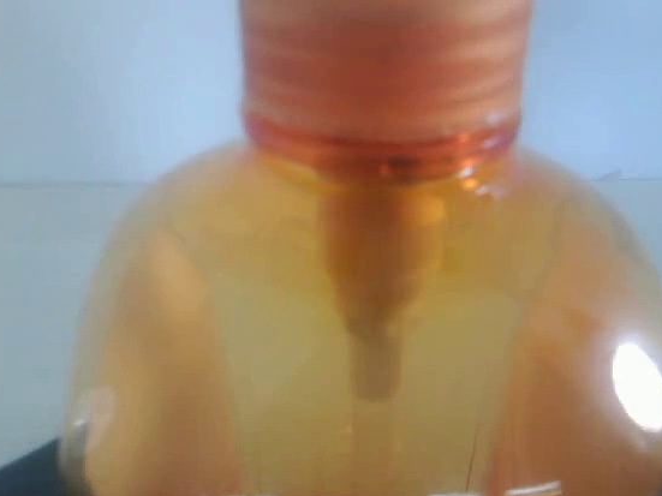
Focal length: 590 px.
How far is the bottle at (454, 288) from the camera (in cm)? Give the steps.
Physical span ≈ 40.6 cm
Endpoints: (93, 288), (661, 288)
Span in the image = 661 - 93 = 568 px
Depth = focal length · physical span / span in the image = 590 · 40.6 / 568 = 42.2 cm
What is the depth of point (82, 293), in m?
0.413
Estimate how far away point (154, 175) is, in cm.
56.8
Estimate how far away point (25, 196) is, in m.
0.543
